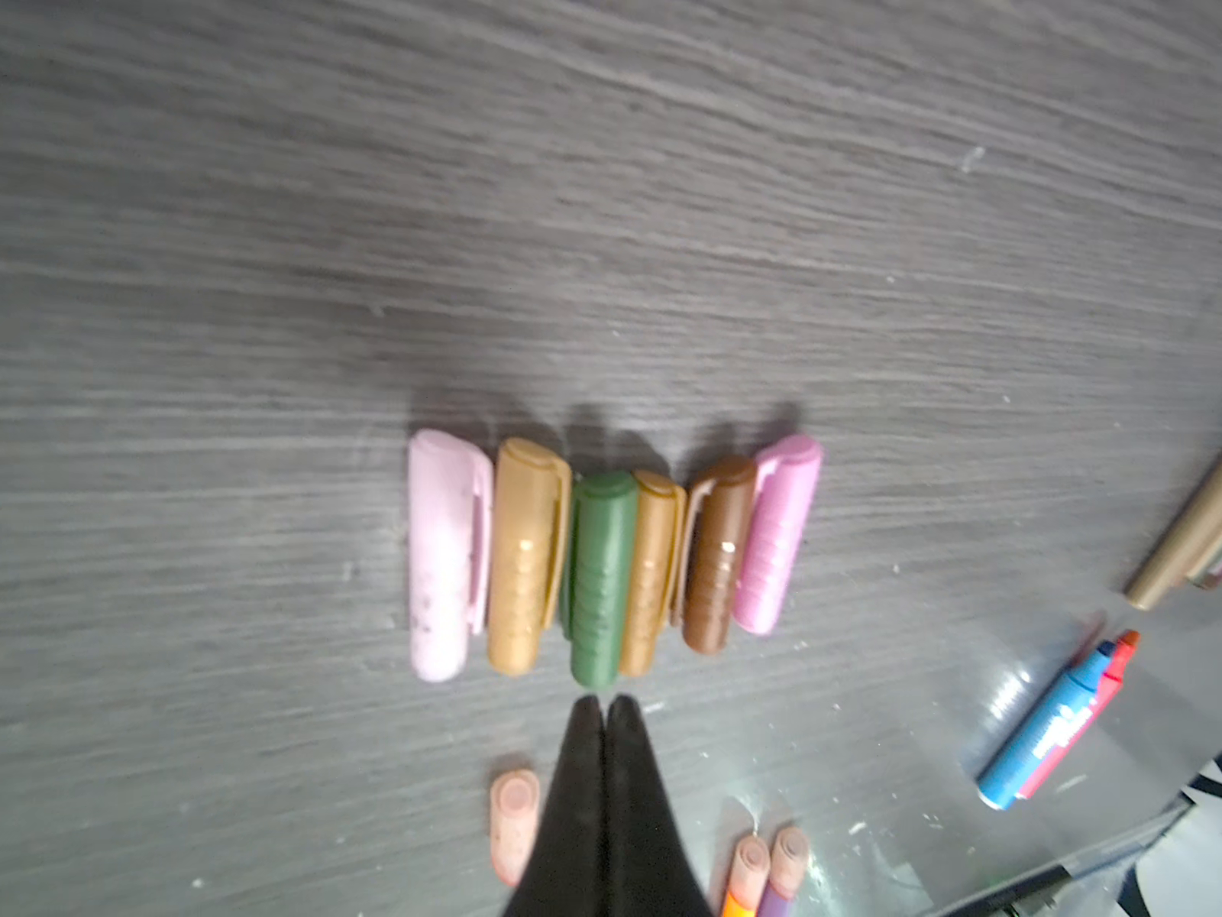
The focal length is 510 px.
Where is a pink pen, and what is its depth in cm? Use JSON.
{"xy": [452, 472], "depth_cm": 10.0}
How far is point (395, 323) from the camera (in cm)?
9.5
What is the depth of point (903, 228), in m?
0.12
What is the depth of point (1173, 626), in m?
0.30
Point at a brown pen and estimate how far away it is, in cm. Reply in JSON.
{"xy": [722, 494], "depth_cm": 12.6}
